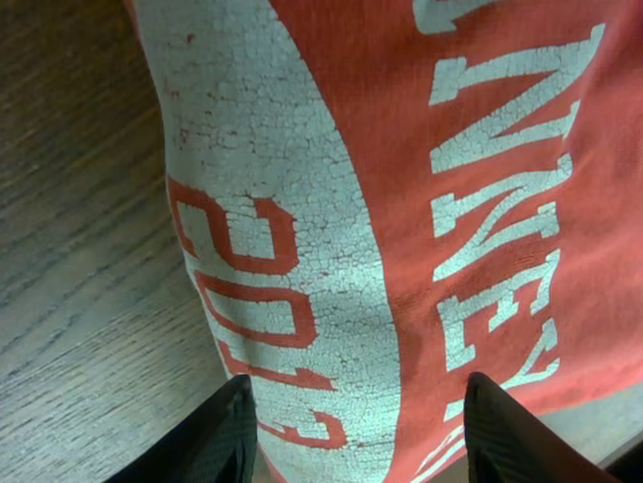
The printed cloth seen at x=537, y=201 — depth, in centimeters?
9.8 cm.

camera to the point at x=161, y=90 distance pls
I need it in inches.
2.6 in.

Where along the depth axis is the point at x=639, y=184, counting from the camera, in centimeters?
11.7 cm.

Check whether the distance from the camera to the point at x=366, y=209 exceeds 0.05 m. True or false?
True.

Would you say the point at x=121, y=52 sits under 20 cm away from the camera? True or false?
True.

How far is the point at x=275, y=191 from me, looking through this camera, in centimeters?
7.1 cm.

